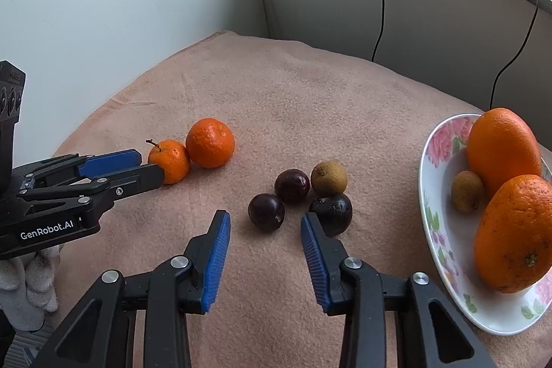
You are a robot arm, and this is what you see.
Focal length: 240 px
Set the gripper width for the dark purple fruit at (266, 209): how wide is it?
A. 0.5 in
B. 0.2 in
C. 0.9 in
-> C
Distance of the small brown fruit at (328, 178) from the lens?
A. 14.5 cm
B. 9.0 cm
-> A
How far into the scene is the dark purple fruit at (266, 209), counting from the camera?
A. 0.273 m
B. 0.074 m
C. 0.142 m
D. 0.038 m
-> C
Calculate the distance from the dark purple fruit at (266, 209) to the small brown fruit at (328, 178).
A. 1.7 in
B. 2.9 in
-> A
